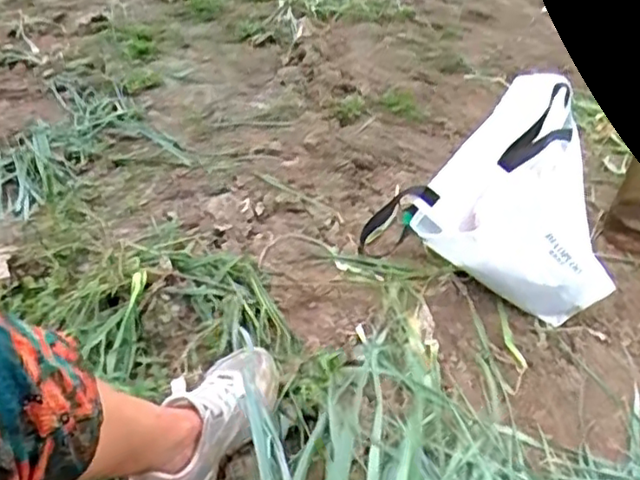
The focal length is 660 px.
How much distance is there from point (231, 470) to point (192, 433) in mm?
98

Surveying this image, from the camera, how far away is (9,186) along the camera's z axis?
1.213 m

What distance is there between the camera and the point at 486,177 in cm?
102.1

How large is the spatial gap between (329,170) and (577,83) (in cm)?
78.1

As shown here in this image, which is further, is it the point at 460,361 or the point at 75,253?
the point at 75,253

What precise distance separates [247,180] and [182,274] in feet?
1.021

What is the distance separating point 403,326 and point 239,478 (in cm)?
34.5

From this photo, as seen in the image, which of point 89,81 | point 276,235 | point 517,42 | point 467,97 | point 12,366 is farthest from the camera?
point 517,42

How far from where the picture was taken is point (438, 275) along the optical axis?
1082mm

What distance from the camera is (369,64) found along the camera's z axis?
160.0cm

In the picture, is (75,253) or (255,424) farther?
(75,253)

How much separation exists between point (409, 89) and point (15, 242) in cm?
92.0

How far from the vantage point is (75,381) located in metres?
0.531

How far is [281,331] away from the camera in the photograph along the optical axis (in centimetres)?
97.0

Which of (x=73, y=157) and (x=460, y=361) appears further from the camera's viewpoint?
(x=73, y=157)

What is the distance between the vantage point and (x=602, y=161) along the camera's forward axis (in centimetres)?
139.9

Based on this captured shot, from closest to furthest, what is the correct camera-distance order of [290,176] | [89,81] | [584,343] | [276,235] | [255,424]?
[255,424], [584,343], [276,235], [290,176], [89,81]

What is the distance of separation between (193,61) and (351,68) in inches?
15.45

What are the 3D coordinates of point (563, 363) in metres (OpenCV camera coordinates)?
(0.357, 0.181, 0.971)

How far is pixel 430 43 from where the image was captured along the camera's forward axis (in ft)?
5.618

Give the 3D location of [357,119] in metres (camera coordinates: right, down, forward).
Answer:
(0.081, -0.258, 1.412)

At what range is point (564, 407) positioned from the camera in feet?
2.988

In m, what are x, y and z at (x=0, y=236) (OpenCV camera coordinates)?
(-0.524, -0.005, 1.086)
